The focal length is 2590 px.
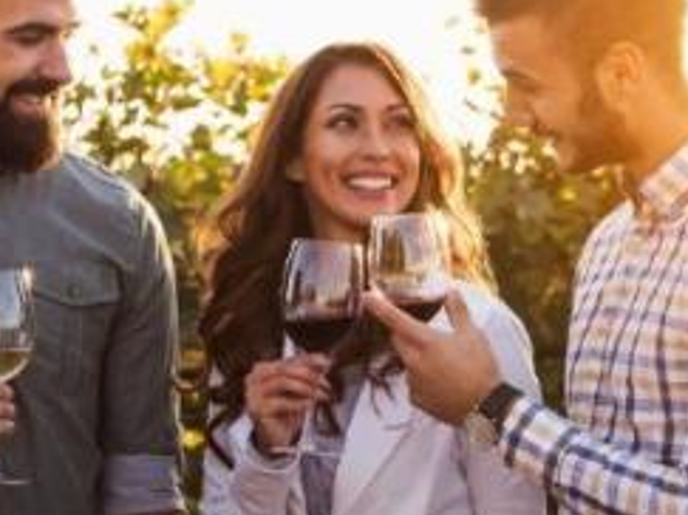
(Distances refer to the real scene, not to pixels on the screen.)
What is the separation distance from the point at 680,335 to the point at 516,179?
3329 millimetres

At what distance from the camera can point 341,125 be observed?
4.24 m

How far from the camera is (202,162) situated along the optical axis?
20.1ft

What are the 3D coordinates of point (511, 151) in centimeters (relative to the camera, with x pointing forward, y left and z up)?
(700, -45, 28)

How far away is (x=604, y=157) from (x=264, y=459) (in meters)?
0.67

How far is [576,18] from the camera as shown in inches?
141

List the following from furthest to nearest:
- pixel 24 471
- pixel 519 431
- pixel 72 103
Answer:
pixel 72 103, pixel 24 471, pixel 519 431

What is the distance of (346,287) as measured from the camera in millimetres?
3640

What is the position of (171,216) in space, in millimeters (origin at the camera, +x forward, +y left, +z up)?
(5999, 401, 96)

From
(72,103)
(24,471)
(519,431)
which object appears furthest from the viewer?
(72,103)

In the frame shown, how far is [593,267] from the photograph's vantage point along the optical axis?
149 inches

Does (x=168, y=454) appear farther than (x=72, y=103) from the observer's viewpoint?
No

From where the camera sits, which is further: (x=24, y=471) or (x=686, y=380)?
(x=24, y=471)

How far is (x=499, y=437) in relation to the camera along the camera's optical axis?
3.47 meters

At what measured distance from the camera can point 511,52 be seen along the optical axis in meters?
3.66

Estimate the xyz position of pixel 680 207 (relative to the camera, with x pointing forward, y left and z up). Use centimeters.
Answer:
(355, -46, 7)

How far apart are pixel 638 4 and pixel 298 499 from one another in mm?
902

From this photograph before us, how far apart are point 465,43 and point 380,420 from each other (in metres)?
3.58

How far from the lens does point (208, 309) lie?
4427 mm

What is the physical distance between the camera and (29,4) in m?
4.04

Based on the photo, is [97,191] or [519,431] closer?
[519,431]

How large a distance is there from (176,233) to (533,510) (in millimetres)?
2354

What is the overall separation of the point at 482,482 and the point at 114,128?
101 inches
